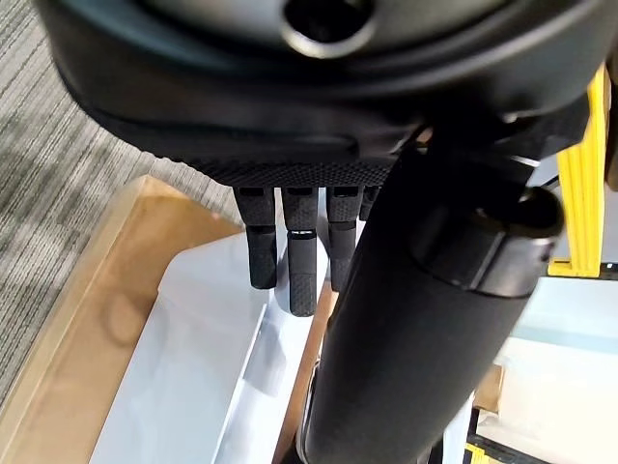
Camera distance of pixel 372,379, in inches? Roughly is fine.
Somewhere near 3 inches.
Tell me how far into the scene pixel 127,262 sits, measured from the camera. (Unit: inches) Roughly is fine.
14 inches or so.
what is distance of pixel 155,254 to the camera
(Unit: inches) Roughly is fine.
15 inches.
